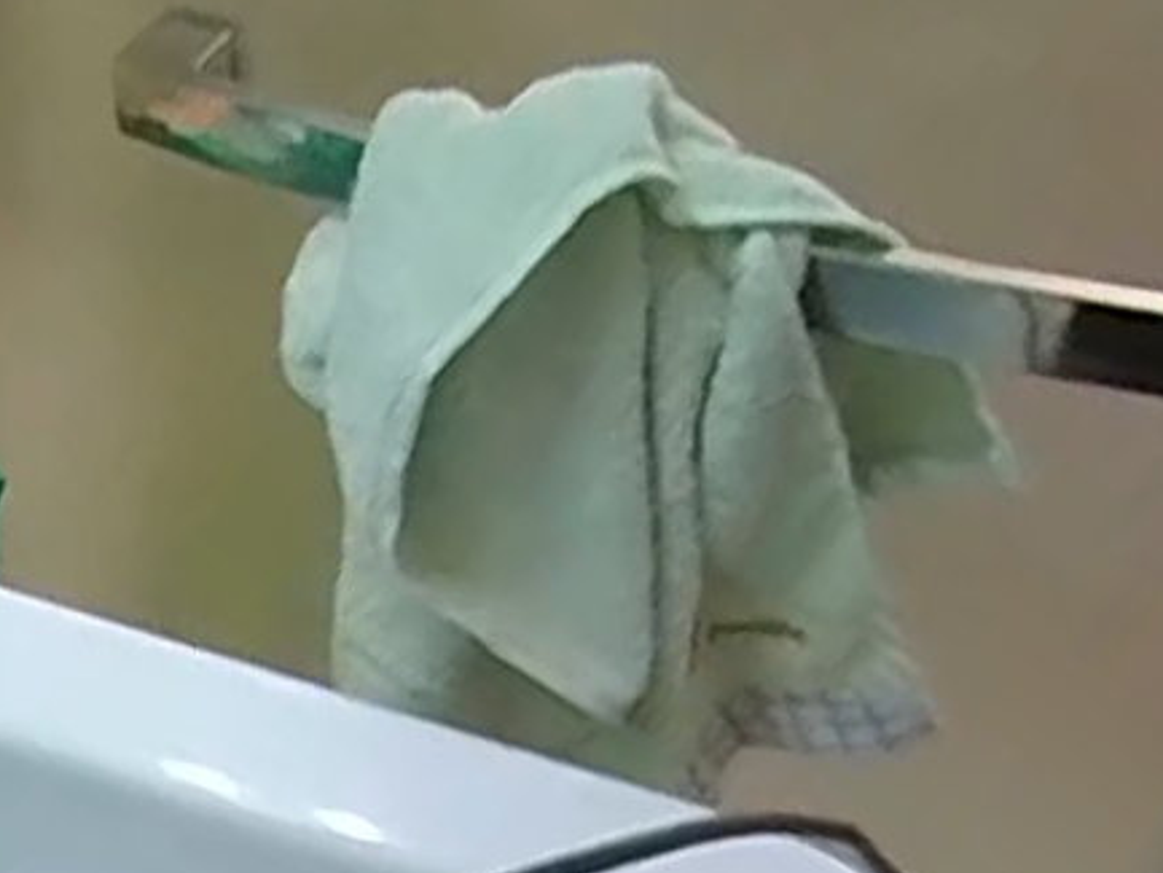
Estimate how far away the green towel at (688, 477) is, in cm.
60.6
